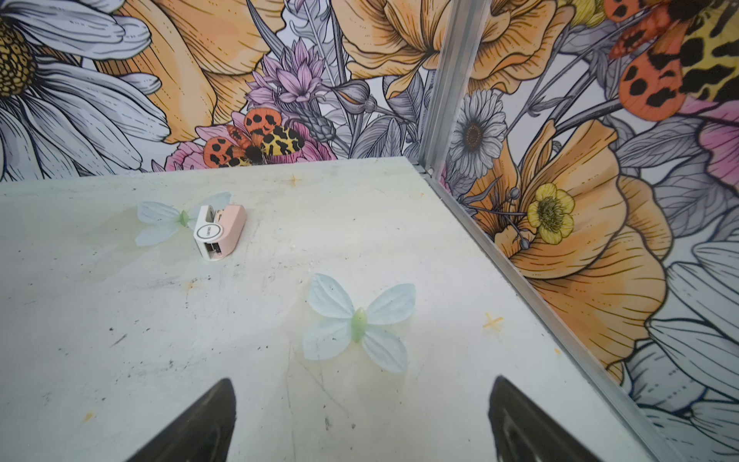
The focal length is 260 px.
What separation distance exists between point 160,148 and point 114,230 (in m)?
0.148

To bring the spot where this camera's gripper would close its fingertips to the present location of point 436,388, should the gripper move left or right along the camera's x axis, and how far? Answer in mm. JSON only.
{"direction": "right", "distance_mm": 57}

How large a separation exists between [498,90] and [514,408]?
387 mm

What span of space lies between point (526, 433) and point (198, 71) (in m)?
0.447

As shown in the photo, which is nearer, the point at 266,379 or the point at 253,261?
the point at 266,379

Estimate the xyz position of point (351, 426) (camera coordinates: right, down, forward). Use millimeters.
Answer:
(-7, 114, 174)

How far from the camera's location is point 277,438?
166 millimetres

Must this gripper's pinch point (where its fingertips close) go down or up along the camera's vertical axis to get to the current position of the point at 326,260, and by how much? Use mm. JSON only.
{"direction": "up", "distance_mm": 34}

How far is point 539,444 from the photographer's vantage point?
6.6 centimetres

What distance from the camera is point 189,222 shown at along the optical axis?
301 millimetres

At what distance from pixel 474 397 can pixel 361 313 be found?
0.346 feet

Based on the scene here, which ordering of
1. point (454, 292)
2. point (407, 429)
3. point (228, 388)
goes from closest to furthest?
1. point (228, 388)
2. point (407, 429)
3. point (454, 292)

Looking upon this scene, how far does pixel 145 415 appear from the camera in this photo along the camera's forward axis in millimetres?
170

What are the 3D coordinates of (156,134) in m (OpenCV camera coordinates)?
(-0.290, -0.145, 0.363)

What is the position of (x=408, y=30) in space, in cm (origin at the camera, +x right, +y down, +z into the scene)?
(6.6, -28.6, 37.0)

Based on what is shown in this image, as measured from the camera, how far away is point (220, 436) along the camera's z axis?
0.269 ft

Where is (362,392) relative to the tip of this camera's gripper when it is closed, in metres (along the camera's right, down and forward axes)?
(0.001, 0.051, 0.095)

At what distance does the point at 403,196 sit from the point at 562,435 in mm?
326

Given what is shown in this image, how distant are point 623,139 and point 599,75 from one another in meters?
0.063

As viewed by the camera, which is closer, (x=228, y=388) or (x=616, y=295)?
(x=228, y=388)

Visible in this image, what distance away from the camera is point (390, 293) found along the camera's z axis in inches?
9.90

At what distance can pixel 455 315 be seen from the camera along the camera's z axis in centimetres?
24.1

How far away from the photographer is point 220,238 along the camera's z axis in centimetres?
25.3

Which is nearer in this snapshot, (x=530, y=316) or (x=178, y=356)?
(x=178, y=356)

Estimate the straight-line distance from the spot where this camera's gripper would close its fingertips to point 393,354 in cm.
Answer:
12.4

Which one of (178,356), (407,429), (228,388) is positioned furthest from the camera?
(178,356)

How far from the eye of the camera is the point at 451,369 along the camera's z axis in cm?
20.6
